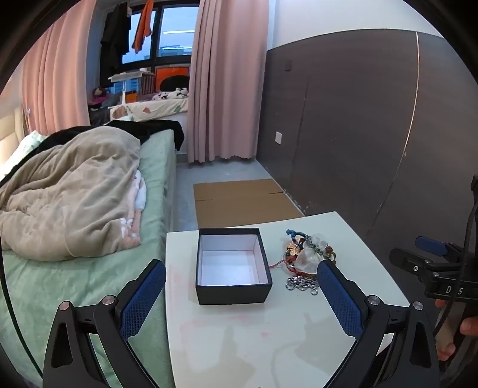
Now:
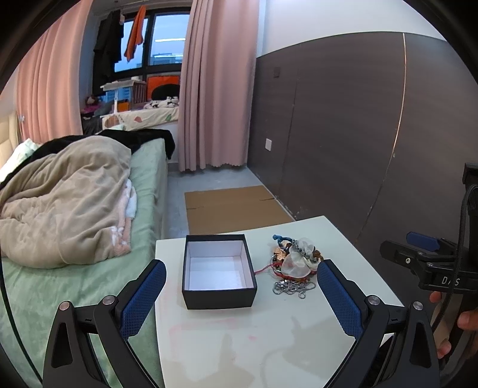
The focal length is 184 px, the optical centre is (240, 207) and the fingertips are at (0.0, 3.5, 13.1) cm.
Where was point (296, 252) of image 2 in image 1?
[310, 248]
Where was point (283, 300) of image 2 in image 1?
[295, 296]
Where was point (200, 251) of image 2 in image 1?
[213, 244]
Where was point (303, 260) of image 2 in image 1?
[316, 256]
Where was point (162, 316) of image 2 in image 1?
[173, 311]
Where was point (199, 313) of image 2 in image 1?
[211, 308]
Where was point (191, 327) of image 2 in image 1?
[203, 323]
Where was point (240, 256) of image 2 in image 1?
[253, 250]
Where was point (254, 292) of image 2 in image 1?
[269, 288]
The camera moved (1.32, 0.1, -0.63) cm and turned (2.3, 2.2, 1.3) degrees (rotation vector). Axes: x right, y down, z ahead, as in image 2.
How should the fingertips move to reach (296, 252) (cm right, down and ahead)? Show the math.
Match in image 1: (310, 248)
Lens distortion: small
Without the rotation = (310, 248) rotated by (-2.3, -2.2, -1.3) degrees = (304, 254)
Shift in x = 304 - 296 = 8 px, too small to triangulate
Estimated depth ~ 30.1 cm
Right of the camera ~ 9.6 cm
Down from the camera ~ 7.8 cm
From the fingertips = (right, down, depth) - fingertips = (9.6, 7.8, 30.1) - (0.0, 3.5, 13.1) = (9.6, 4.3, 17.0) cm
Between the fingers? no
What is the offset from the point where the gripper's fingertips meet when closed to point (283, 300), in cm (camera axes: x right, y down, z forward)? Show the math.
Match in image 1: (295, 296)
Lens distortion: too large to triangulate
Estimated depth ~ 26.4 cm
Right of the camera ~ 6.8 cm
Down from the camera ~ 14.9 cm
From the fingertips = (right, down, depth) - fingertips = (6.8, 14.9, 26.4) - (0.0, 3.5, 13.1) = (6.8, 11.4, 13.3) cm
Between the fingers? no
